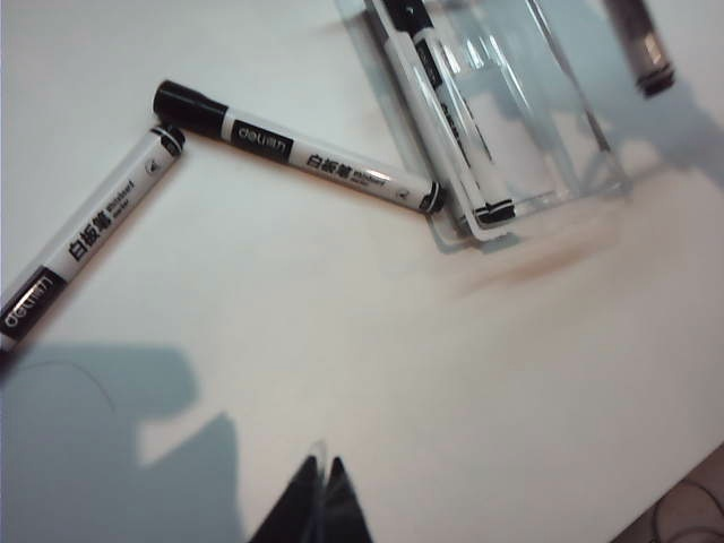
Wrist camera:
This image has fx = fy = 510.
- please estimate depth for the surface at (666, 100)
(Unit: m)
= 0.344
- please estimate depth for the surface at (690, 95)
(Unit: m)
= 0.351
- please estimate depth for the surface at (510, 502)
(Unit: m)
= 0.238
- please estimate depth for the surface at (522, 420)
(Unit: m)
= 0.251
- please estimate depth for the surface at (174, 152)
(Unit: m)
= 0.230
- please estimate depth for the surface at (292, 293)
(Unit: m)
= 0.237
